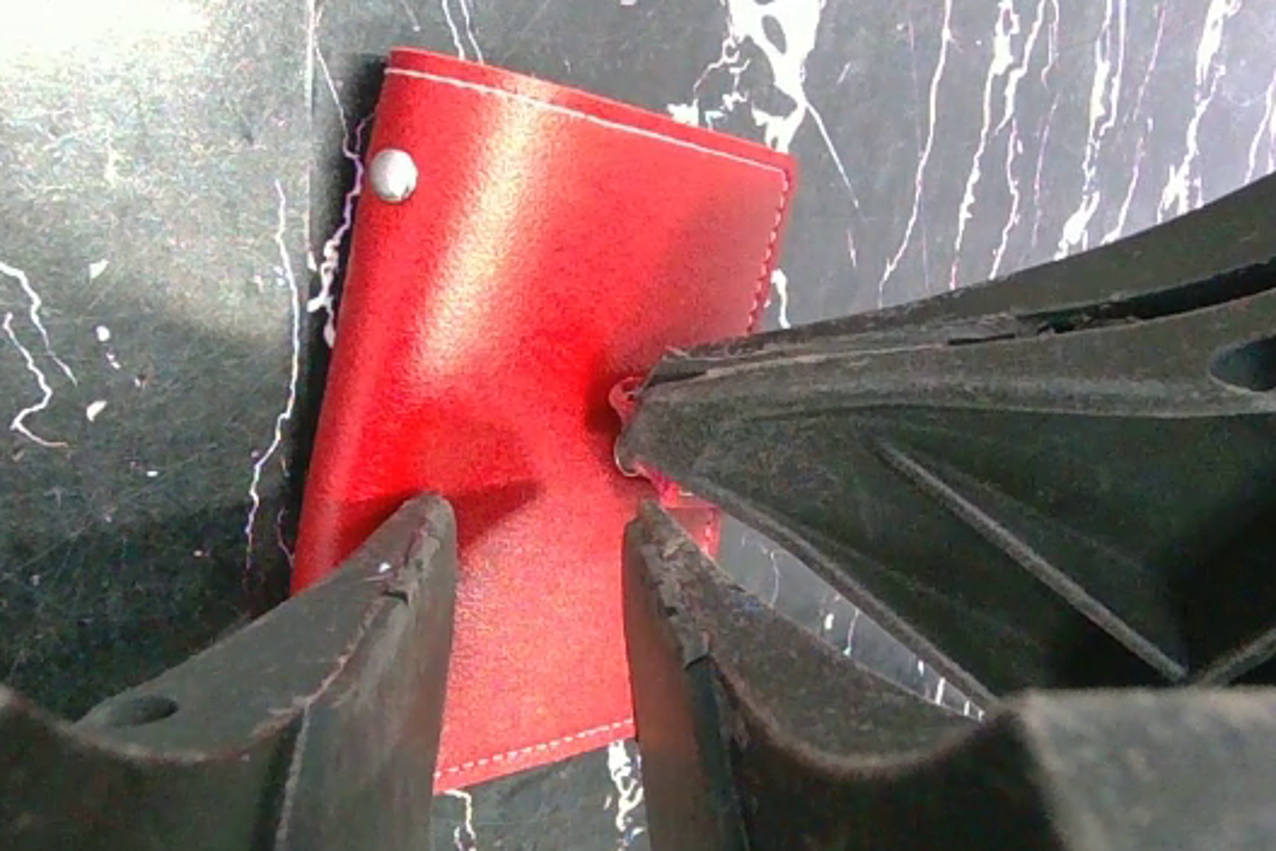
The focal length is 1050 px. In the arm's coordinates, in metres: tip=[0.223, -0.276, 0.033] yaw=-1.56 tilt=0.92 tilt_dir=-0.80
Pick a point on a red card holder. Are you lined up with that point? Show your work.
Red card holder: at (576, 245)
Where the gripper would land if lowered straight down: (494, 503)
Offset right in the picture ~ 0.013 m
Offset up in the picture ~ 0.038 m
Picture right, in the arm's axes = (cos(yaw), sin(yaw)) = (cos(-1.56), sin(-1.56)) = (0.011, -1.000)
Picture up, in the arm's axes = (-sin(yaw), cos(yaw)) = (1.000, 0.011)
Move = offset right * picture right + offset up * picture up = 0.013 * (0.011, -1.000) + 0.038 * (1.000, 0.011) = (0.038, -0.013) m
New position = tip + move = (0.223, -0.276) + (0.038, -0.013) = (0.261, -0.289) m
Distance to move = sqrt(0.038**2 + (-0.013)**2) = 0.040 m
Lined up (within 0.02 m)? 0.040 >= 0.02, so no
